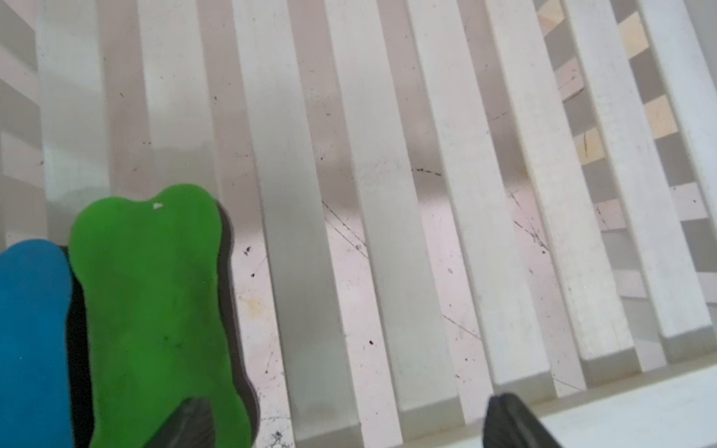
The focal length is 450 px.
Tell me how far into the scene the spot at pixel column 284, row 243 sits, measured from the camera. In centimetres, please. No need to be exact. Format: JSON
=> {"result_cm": 14}
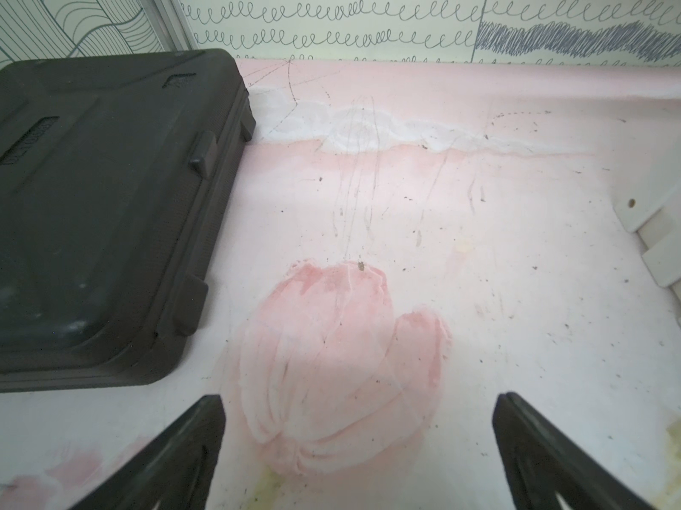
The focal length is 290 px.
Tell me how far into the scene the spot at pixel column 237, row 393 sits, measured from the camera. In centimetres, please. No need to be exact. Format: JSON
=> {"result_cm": 15}
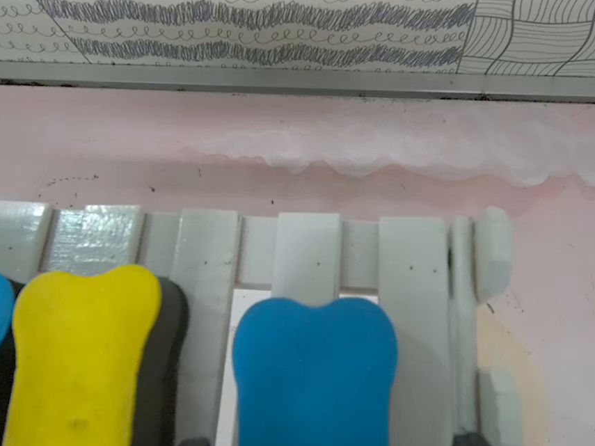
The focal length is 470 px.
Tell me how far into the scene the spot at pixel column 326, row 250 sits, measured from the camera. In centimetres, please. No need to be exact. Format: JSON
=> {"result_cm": 14}
